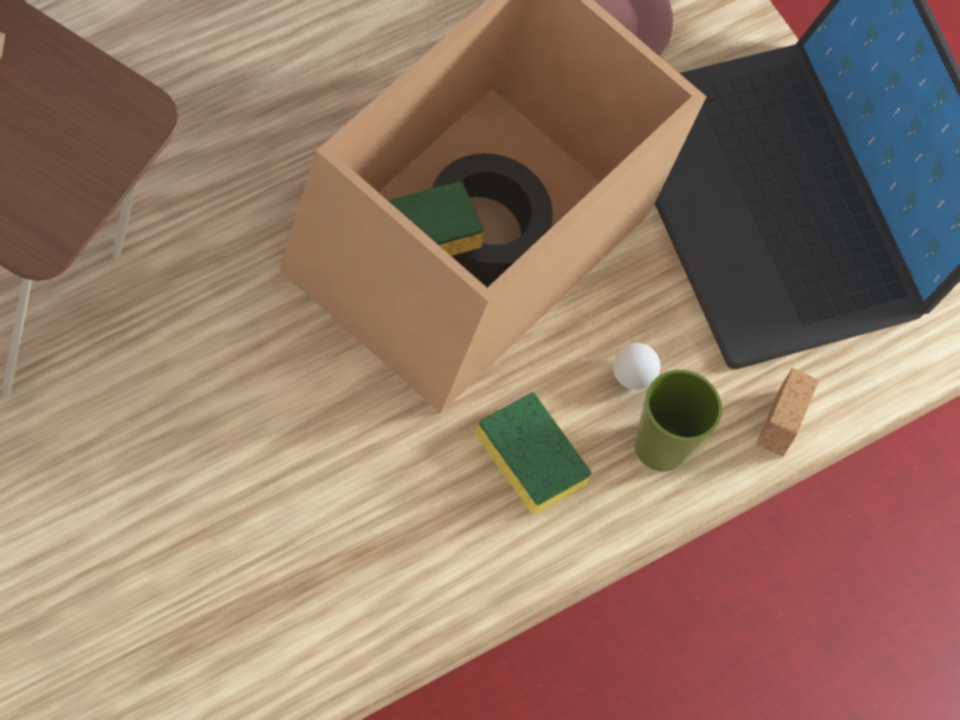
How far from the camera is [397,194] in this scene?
3459 millimetres

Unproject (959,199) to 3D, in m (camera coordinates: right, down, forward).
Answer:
(0.440, -0.147, 3.429)

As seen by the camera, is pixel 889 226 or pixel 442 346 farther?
pixel 889 226

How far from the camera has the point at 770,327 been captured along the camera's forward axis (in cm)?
346.2

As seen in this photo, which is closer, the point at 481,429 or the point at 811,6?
the point at 481,429

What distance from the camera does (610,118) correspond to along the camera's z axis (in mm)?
3424

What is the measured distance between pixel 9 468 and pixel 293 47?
51.9cm

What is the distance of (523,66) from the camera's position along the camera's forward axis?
3468mm

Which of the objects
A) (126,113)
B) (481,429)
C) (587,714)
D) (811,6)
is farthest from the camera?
(811,6)

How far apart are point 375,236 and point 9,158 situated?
1.103ft

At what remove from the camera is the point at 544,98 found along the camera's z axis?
11.414ft

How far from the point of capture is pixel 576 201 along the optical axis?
349.3cm

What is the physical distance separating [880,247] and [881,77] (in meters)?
0.16

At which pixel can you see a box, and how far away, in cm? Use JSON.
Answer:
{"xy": [787, 412], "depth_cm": 338.2}

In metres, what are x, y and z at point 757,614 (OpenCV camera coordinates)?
(0.301, 0.276, 4.054)

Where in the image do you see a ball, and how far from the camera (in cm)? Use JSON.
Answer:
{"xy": [636, 366], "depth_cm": 338.4}

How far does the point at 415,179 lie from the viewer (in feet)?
11.38

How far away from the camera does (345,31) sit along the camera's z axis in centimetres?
353.1

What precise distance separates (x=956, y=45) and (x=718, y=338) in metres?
1.11
